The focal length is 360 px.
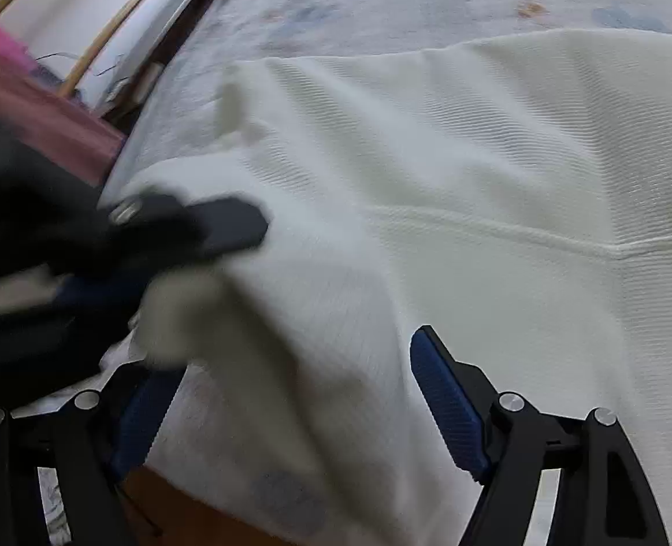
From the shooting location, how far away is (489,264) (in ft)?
0.64

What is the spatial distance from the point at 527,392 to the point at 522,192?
0.12m

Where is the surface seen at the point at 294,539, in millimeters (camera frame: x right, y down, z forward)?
(-20, 175, 182)

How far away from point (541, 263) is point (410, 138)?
12.5 centimetres

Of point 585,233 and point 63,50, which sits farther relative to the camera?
point 63,50

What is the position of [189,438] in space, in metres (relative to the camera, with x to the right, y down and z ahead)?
(-0.108, 0.131, 0.237)

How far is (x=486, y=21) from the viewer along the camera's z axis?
251 mm

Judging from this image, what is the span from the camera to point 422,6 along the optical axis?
0.30 meters

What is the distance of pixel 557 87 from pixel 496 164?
3.63 inches

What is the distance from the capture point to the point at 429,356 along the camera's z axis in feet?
0.35

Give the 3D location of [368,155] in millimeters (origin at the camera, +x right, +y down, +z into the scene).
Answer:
(24, -81, 236)

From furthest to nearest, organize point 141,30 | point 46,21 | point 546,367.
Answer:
point 141,30 > point 46,21 > point 546,367

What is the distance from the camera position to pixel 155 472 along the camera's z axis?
246mm

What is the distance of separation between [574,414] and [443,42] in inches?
12.14

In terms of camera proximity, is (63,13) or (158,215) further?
(63,13)

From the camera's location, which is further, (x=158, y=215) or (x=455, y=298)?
(x=455, y=298)

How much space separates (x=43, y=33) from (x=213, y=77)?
1.37 metres

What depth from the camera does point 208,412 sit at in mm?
238

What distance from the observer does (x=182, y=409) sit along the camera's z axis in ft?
0.81

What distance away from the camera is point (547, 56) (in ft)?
0.68

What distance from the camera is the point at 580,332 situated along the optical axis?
157mm

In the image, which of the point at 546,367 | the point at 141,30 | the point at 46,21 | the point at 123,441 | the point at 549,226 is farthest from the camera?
the point at 141,30

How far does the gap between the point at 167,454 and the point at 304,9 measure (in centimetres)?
55.2
